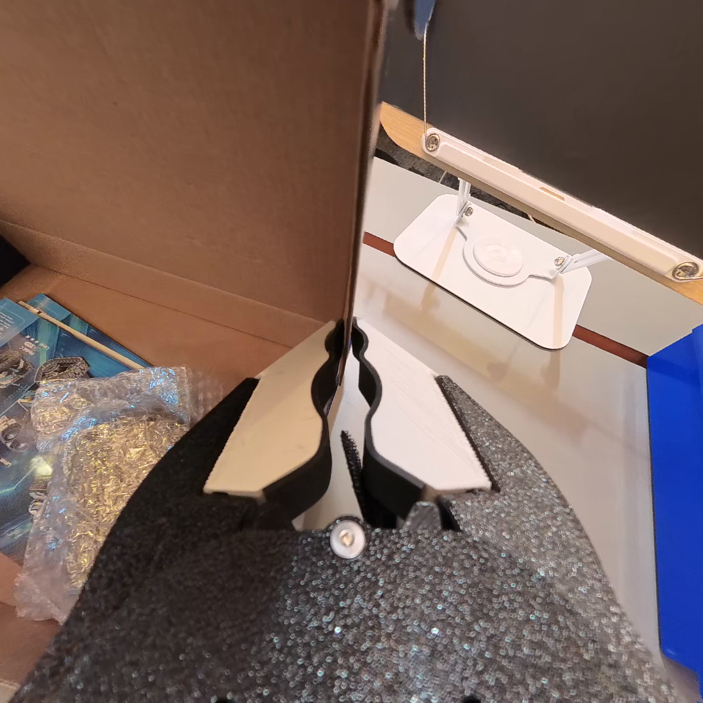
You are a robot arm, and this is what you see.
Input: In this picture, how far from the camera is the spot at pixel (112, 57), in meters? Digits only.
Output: 0.097
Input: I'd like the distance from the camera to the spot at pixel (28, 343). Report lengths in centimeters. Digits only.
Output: 23.9
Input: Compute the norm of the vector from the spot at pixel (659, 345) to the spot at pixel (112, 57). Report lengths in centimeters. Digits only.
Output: 50.8
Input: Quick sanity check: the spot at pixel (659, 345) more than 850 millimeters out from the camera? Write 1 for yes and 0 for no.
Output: 0
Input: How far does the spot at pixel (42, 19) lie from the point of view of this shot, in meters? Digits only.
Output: 0.094
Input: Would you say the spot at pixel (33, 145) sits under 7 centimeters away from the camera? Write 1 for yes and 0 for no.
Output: 0
